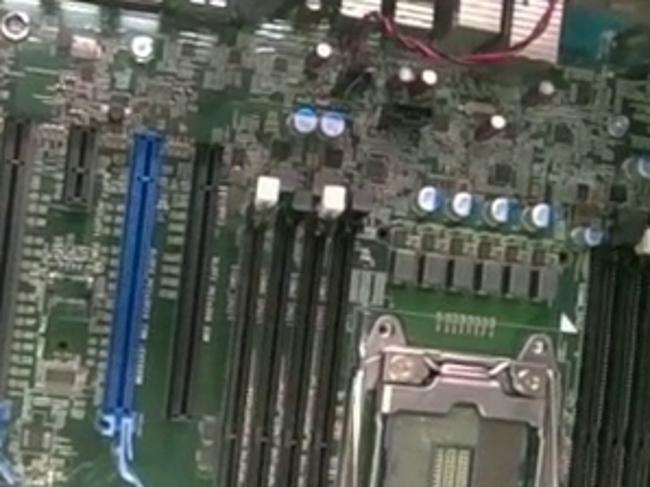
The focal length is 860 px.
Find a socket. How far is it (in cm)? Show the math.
Position in the image: (446, 464)
Edge pixels: (340, 467), (558, 477)
Span in the image = sqrt((558 - 340)^2 + (477 - 467)^2) = 218 px
Physical span ≈ 7.9 cm
Distance = focal length * physical span / span in the image = 860 * 7.9 / 218 = 31.2 cm
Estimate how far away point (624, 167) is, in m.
0.31
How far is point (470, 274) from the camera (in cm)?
29.1
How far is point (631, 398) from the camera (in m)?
0.30
